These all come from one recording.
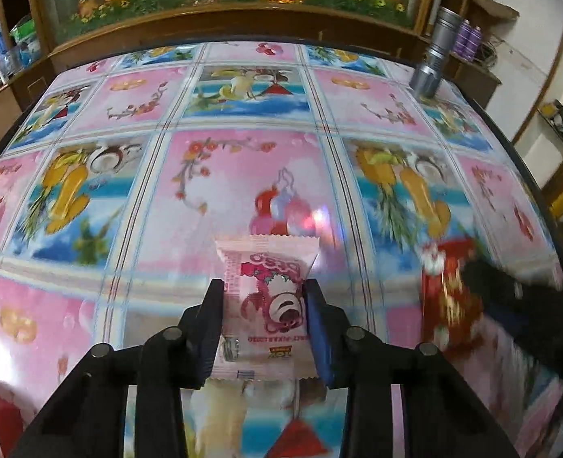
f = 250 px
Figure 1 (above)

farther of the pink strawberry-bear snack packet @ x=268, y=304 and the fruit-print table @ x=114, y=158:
The fruit-print table
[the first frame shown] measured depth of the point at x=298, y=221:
0.15 metres
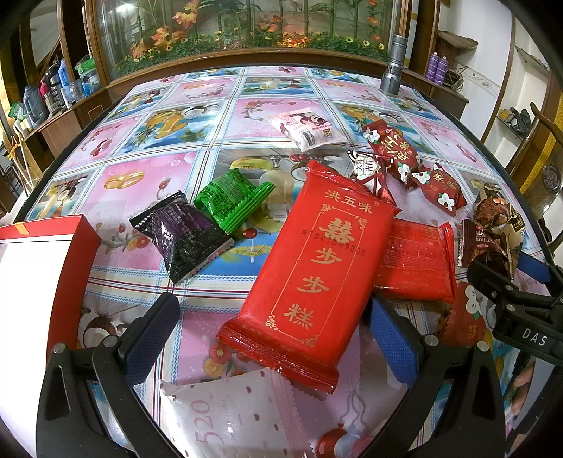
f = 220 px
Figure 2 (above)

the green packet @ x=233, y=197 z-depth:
0.14 metres
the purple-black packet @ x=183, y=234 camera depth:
0.12 metres
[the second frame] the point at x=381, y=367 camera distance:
0.09 metres
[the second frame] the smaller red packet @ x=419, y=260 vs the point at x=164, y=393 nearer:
The point at x=164, y=393
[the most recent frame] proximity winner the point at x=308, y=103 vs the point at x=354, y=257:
The point at x=354, y=257
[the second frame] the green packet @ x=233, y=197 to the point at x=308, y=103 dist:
0.22 metres
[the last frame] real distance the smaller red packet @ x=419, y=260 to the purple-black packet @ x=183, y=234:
0.14 metres
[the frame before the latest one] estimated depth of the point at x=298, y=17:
0.74 metres
